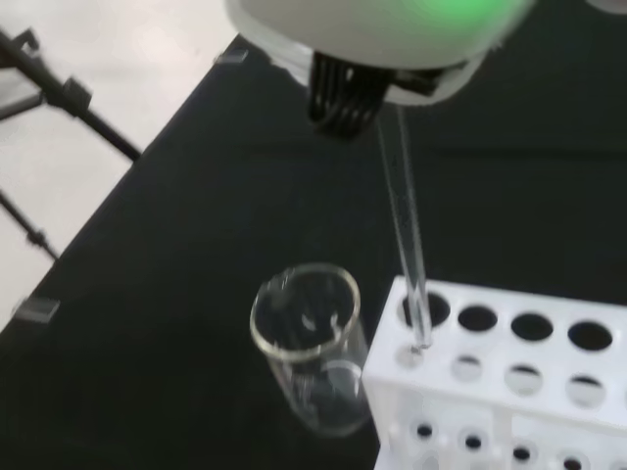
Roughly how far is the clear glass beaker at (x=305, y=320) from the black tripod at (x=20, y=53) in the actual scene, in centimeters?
49.3cm

